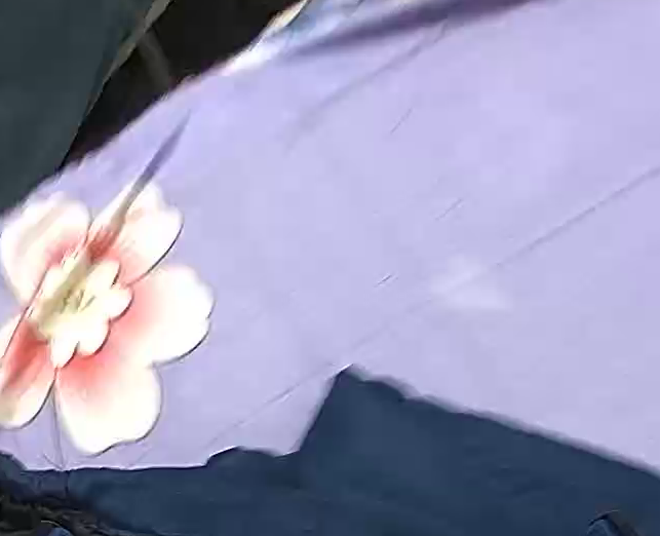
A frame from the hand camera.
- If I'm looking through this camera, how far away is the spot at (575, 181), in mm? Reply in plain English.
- The estimated depth of the spot at (575, 181) from the camera is 377 mm.
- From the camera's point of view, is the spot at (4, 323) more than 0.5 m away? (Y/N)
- N.
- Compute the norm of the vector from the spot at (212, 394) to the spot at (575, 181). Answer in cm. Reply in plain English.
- The vector from the spot at (212, 394) to the spot at (575, 181) has a length of 25.7 cm.
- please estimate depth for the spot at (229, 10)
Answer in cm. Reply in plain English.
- The z-distance from the camera to the spot at (229, 10) is 132.9 cm.
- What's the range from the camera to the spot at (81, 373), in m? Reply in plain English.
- The spot at (81, 373) sits 0.365 m from the camera.
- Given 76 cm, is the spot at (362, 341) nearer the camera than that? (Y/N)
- Y.
